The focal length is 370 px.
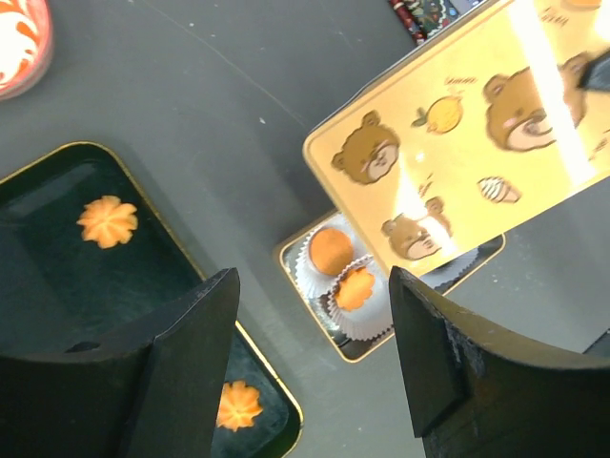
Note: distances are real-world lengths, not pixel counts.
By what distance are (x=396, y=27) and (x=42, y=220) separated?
0.378 m

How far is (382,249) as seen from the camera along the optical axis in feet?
0.781

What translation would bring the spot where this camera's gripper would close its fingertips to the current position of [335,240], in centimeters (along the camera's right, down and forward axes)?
(2.2, -0.9, 19.8)

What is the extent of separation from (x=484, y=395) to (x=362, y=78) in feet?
1.170

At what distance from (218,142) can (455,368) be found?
11.93 inches

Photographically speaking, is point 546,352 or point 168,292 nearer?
point 546,352

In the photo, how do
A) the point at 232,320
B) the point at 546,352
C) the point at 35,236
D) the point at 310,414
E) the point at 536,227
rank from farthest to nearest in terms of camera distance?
the point at 536,227
the point at 310,414
the point at 35,236
the point at 232,320
the point at 546,352

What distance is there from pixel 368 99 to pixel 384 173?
43 millimetres

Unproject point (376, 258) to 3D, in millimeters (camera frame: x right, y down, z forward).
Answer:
(43, 18, 242)

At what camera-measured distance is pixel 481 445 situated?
2.76 inches

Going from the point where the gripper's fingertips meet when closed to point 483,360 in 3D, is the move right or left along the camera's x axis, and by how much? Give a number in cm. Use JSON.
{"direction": "right", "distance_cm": 3.0}

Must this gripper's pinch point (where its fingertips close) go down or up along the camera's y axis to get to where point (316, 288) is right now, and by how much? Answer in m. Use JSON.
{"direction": "down", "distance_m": 0.033}

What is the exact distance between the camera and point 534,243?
1.350ft

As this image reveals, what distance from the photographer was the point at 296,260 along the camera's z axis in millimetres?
327

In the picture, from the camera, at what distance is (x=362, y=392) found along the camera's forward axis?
0.360 metres

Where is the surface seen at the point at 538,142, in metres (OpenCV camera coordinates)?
(0.127, -0.048, 0.205)

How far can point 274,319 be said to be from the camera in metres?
0.343

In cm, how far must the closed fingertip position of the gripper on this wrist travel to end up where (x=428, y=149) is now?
11.5

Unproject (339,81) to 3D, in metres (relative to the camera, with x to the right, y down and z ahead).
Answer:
(0.029, -0.146, 0.366)

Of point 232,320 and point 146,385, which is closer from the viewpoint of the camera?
point 146,385

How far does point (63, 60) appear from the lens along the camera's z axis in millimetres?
311

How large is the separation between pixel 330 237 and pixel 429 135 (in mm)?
155

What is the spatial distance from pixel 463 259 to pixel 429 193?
0.529 ft

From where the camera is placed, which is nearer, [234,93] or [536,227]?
[234,93]

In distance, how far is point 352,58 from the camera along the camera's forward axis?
0.370 metres

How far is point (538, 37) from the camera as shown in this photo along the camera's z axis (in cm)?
18.8

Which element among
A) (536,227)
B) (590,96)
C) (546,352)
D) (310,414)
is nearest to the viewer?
(546,352)
